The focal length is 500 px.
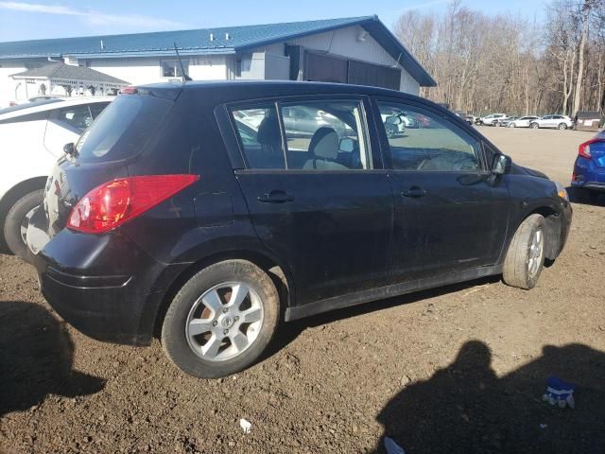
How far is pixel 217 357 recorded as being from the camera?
303 cm

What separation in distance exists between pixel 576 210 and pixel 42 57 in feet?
94.5

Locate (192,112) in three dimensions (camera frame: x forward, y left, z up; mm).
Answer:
(2932, 640, 667)

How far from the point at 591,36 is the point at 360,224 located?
76.6 metres

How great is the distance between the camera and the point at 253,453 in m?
2.45

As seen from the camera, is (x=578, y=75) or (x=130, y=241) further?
(x=578, y=75)

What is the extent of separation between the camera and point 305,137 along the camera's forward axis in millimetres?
3396

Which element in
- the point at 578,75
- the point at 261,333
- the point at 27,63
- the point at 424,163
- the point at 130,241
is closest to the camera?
the point at 130,241

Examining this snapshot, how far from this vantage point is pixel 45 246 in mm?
2932

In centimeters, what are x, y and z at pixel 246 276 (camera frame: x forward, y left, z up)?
(299, 33, -29)

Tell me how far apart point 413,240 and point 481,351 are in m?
0.89

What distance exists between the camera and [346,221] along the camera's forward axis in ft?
10.8

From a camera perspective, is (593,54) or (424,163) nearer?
(424,163)

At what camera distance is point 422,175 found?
369cm

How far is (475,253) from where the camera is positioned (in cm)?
409

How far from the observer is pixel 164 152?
2803 millimetres

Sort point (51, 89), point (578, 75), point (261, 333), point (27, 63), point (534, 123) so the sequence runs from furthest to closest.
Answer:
1. point (578, 75)
2. point (534, 123)
3. point (27, 63)
4. point (51, 89)
5. point (261, 333)

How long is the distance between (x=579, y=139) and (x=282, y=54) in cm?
2186

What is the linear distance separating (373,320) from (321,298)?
74cm

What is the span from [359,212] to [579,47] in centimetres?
7652

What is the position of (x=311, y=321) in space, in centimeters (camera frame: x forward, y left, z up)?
(391, -7, -73)

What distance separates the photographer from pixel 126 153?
9.23 feet
